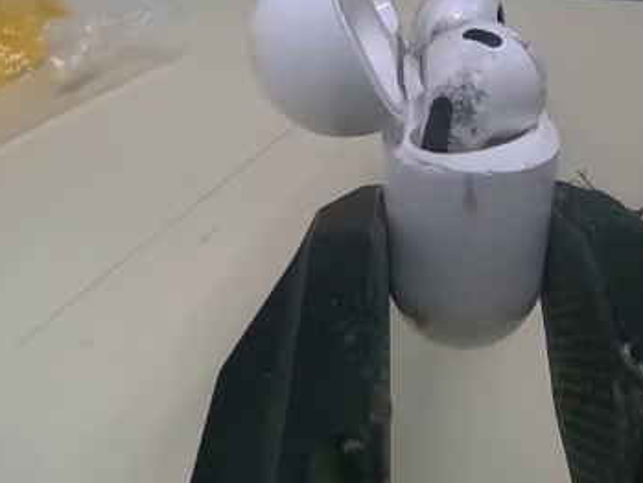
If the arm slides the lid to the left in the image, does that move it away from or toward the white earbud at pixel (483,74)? Away from
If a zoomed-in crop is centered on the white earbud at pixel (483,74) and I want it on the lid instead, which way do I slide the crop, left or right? Left
